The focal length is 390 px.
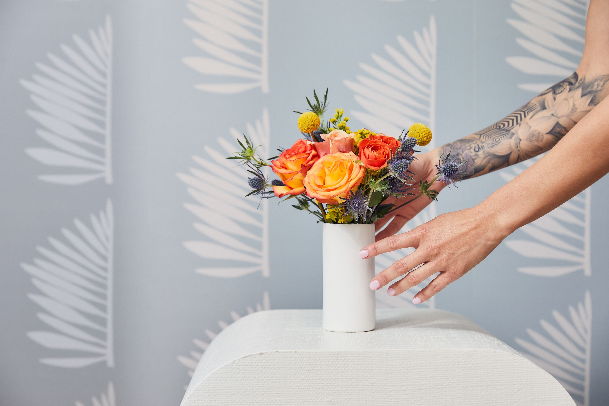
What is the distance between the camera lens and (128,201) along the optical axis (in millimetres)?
1281

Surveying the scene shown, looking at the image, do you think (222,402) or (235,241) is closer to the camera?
(222,402)

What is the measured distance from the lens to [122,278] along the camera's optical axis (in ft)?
4.20

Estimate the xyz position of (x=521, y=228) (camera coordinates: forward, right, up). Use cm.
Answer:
(136, 77, -9)

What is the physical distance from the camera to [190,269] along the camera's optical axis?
4.25ft

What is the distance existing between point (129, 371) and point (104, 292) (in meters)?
0.28

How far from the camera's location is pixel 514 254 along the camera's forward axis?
4.40 ft

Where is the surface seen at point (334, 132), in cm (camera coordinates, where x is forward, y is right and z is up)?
(71, 5, 13)

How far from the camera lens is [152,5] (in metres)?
1.28

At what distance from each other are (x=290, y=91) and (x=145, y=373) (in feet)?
3.49

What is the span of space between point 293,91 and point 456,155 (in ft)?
1.94

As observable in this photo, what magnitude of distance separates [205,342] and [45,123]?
35.2 inches

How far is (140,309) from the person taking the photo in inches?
50.5

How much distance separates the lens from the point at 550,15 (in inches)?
52.8

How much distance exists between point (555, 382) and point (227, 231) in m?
0.97

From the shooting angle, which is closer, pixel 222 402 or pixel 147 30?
pixel 222 402

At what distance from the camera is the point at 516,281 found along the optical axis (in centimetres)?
134

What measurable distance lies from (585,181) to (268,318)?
680mm

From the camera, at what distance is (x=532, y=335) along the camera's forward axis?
1.34 meters

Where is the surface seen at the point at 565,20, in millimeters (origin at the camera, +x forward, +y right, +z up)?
(1342, 909, 635)
